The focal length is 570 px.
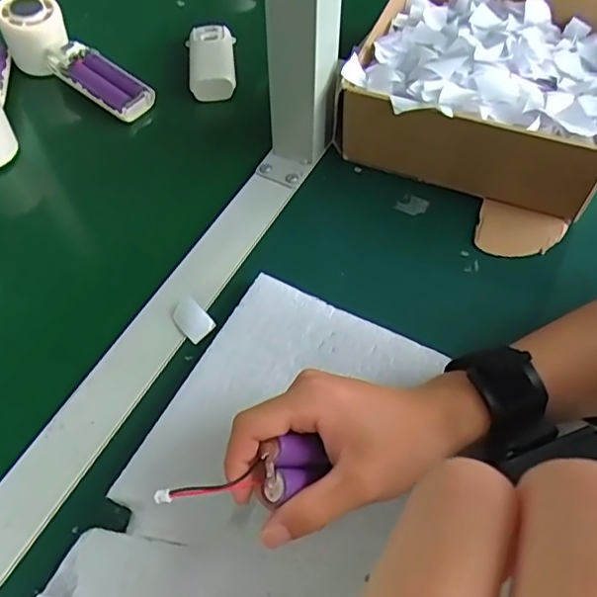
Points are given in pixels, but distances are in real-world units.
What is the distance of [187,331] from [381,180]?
20.7 centimetres

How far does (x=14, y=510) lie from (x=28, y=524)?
0.039ft

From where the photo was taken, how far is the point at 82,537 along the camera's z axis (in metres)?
0.316

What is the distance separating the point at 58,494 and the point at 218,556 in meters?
0.107

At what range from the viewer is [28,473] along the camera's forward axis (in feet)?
1.123

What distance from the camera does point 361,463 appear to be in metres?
0.278

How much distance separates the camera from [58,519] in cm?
33.3

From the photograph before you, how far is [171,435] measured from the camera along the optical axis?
347mm

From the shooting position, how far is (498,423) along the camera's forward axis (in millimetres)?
307

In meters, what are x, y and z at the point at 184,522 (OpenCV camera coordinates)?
(-0.064, 0.126, 0.318)

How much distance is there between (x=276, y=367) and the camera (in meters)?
0.372

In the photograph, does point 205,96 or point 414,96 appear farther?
point 205,96

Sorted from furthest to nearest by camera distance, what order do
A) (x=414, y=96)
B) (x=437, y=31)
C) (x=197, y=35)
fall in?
(x=197, y=35) > (x=437, y=31) > (x=414, y=96)

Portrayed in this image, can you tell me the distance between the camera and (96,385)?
0.376 m

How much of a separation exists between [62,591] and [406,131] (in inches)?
14.48

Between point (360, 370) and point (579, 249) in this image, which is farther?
point (579, 249)

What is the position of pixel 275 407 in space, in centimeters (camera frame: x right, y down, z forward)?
(-1.2, 5.4, 28.2)

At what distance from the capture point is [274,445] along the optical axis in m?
0.284

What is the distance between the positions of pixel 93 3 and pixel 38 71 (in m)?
0.114

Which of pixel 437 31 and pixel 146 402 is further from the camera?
pixel 437 31

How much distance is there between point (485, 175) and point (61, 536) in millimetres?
382

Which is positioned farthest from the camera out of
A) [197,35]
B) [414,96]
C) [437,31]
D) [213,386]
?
[197,35]

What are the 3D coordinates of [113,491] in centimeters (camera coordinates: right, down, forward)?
(-10.9, 11.3, 33.3)
